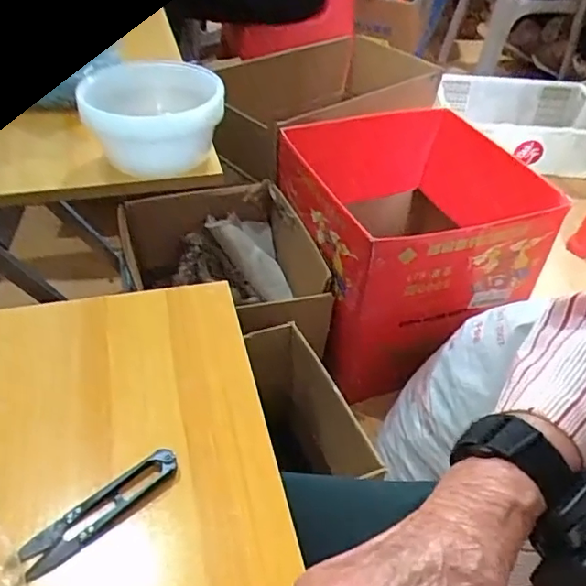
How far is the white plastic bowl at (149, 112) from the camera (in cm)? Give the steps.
Endpoints: (77, 111), (224, 111)
Physical span ≈ 15.3 cm
Span in pixels = 224 - 77 = 147 px
Focal length ≈ 580 px
Distance = focal length × physical span / span in pixels = 580 × 15.3 / 147 = 60.4 cm
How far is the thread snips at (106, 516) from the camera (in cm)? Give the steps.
Endpoints: (24, 572), (177, 461)
Physical span ≈ 10.9 cm
Span in pixels = √((177 - 24)² + (572 - 461)²) = 189 px
Distance = focal length × physical span / span in pixels = 580 × 10.9 / 189 = 33.4 cm
